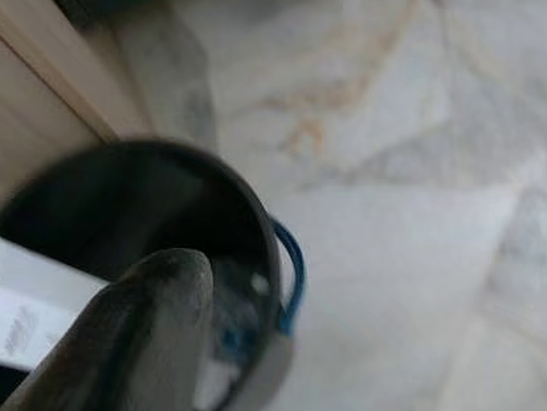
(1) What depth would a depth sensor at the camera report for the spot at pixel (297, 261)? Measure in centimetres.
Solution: 51.2
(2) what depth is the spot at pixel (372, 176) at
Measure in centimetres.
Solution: 77.2
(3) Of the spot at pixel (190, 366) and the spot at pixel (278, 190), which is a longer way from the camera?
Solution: spot at pixel (278, 190)
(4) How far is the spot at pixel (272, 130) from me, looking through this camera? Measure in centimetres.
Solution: 83.6
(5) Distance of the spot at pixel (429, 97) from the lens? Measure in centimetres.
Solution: 80.5
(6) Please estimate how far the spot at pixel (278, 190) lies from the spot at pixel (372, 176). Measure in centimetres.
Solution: 13.8
